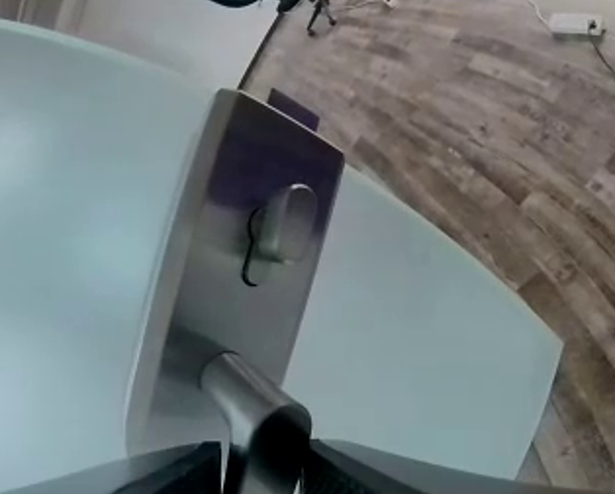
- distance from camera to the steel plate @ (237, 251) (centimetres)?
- Estimated at 12.0cm.
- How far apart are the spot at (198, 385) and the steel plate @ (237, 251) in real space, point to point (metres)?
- About 0.060m, straight-line.
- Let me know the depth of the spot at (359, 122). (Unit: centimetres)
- 189.4cm, roughly.
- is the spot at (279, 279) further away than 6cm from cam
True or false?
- true
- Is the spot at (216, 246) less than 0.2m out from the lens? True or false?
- true
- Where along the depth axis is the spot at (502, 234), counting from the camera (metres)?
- The depth is 0.972m.
